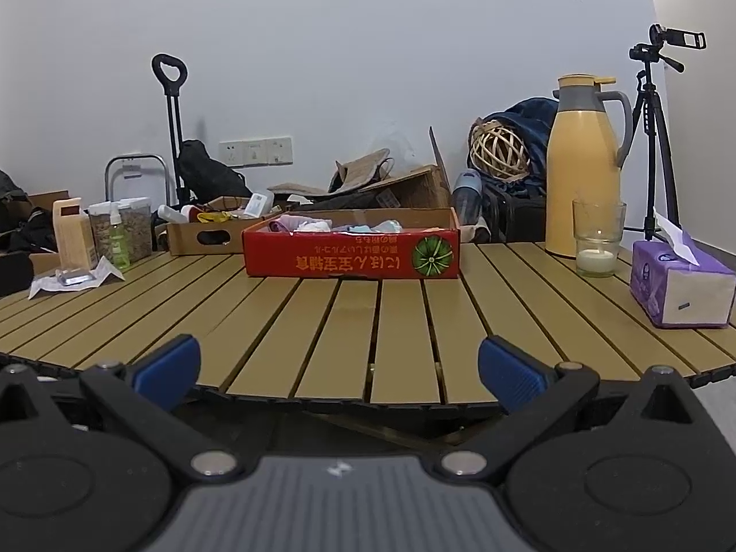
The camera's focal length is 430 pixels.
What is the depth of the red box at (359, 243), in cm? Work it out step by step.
Actual size ≈ 31.7 cm
Opposite edges: (243, 243), (459, 243)
Apparent size = 459 - 243 = 216 px
Depth = focal length * actual size / apparent size = 430 * 31.7 / 216 = 63.1 cm
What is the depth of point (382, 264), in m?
0.600
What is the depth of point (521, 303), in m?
0.473
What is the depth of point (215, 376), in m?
0.343
